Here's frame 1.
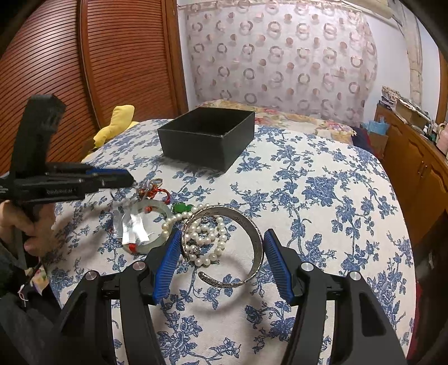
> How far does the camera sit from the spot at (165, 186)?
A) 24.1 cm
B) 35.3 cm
A)
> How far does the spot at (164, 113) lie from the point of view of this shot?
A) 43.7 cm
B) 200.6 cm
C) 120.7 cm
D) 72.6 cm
C)
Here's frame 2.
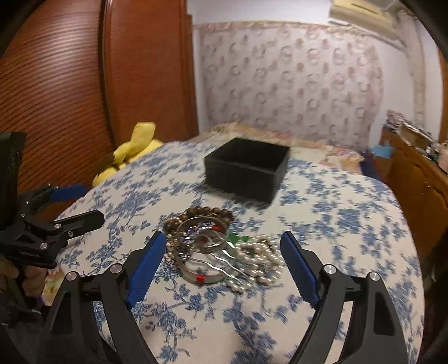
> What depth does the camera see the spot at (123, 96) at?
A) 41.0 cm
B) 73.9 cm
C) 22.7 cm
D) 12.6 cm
B)
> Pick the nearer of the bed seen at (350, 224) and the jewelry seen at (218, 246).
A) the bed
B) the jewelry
B)
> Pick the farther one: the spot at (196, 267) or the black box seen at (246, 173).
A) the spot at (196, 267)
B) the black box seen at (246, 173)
B)
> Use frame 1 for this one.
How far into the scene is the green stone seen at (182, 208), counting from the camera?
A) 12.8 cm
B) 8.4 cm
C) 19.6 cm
C)
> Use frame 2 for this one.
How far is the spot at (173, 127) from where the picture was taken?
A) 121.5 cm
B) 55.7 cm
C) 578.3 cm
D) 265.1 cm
A)
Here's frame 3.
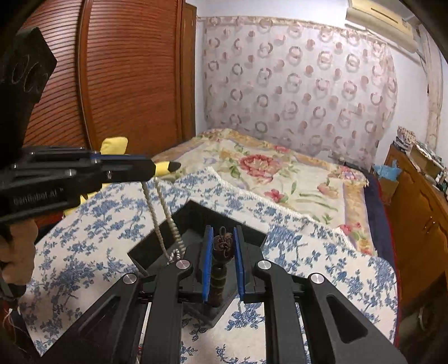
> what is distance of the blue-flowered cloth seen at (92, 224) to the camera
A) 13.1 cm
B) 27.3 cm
B)
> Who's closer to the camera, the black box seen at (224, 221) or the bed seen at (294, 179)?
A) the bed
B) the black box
B)
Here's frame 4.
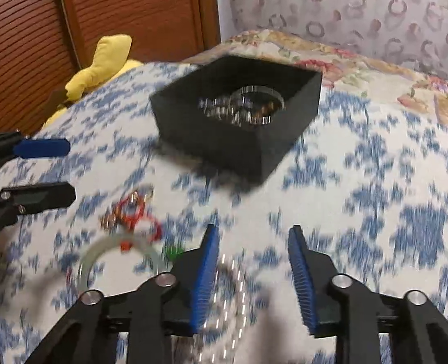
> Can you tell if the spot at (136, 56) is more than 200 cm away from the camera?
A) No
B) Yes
A)
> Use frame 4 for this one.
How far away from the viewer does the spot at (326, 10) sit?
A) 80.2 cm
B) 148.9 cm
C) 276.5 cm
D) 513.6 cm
B)
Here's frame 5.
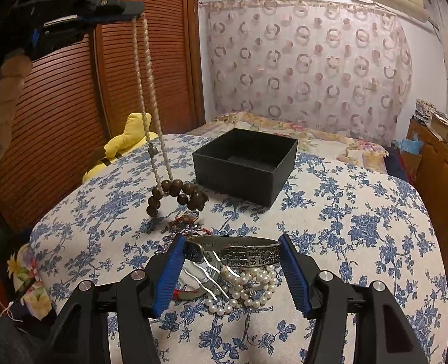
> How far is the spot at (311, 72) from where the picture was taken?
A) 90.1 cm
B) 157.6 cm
B)
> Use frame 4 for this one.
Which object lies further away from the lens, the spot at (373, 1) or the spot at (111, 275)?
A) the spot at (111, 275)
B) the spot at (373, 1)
B)
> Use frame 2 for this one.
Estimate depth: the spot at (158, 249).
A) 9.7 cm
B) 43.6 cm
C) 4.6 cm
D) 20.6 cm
A)
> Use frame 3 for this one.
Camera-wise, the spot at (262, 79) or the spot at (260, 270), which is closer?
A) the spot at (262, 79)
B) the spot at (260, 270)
B)
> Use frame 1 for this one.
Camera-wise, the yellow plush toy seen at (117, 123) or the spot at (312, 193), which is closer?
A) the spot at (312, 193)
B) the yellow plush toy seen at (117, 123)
A)
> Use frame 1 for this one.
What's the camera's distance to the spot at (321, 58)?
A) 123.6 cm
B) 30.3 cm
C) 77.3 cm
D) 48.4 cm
A)
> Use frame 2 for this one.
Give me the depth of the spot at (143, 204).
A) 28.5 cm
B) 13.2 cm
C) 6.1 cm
A)
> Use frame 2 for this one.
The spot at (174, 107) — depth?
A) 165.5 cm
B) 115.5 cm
B)
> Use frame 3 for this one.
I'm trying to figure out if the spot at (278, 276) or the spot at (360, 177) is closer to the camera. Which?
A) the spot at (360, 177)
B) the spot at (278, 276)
B)
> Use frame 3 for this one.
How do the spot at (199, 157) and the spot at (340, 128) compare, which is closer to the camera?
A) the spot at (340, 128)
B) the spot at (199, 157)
B)
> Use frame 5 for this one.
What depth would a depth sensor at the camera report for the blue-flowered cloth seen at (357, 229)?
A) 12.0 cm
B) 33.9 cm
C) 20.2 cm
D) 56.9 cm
C)
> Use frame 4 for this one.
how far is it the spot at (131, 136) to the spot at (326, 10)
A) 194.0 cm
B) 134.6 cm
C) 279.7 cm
A)
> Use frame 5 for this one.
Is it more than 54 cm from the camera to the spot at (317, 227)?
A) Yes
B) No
B)
